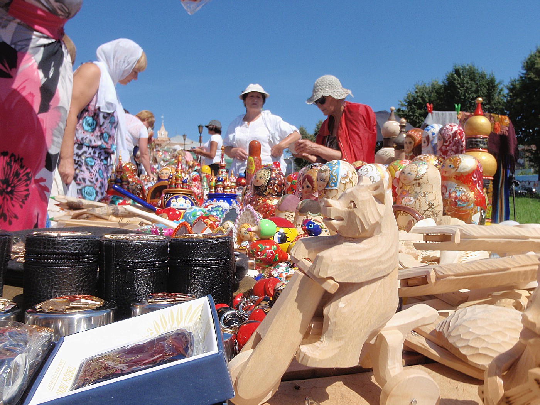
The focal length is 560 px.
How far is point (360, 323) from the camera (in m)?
1.543
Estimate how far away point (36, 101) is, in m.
2.551
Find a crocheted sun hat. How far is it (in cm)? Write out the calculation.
Position in the image: (328, 89)
Opposite edges: (306, 100), (350, 90)
Size in pixels = sqrt((350 - 306)^2 + (100 - 90)^2) = 45 px
Real size ≈ 28.0 cm
Depth = focal length * real size / size in pixels = 560 * 28.0 / 45 = 348.4 cm
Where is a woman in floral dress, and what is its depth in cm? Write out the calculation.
Position in the image: (98, 117)
Opposite edges: (79, 197), (118, 40)
Size in pixels = sqrt((118 - 79)^2 + (197 - 40)^2) = 162 px
Real size ≈ 97.6 cm
Depth = focal length * real size / size in pixels = 560 * 97.6 / 162 = 337.4 cm
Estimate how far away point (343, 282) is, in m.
1.528
